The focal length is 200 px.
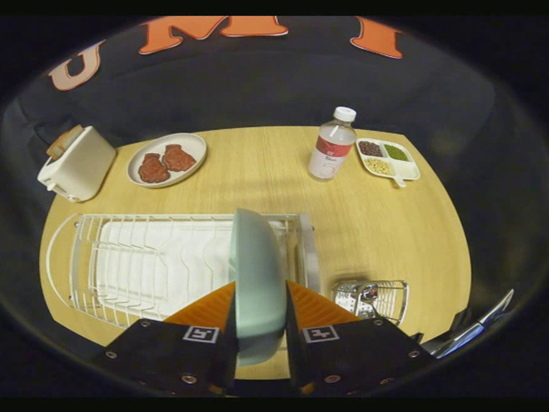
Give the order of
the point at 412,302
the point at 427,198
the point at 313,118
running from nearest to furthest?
the point at 412,302 → the point at 427,198 → the point at 313,118

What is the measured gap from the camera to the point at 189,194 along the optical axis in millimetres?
388

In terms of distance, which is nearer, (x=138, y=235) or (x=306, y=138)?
(x=138, y=235)

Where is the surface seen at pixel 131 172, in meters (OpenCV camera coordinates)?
(-0.338, -0.098, 0.397)

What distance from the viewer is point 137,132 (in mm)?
521

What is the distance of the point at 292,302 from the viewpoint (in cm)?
10.7

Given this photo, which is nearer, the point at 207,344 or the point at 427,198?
the point at 207,344

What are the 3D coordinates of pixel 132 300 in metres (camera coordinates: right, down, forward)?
(-0.252, 0.193, 0.263)

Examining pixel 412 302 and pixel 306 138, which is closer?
pixel 412 302

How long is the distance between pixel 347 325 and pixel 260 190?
1.125 ft

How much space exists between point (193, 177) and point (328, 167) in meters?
0.278

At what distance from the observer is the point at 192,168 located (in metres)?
0.397

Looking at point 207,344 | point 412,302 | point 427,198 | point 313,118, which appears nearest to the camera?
point 207,344

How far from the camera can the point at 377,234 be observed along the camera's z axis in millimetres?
349

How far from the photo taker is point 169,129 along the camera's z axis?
1.758 feet

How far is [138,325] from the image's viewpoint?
2.43 inches

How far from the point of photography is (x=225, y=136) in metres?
0.469

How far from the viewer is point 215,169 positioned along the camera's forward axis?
0.423 m

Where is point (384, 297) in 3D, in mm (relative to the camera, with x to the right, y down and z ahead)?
(187, 170, 272)

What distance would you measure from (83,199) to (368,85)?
0.853 meters

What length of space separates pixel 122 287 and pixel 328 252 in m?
0.389

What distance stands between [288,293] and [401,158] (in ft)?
1.583

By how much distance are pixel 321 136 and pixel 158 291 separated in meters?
0.399
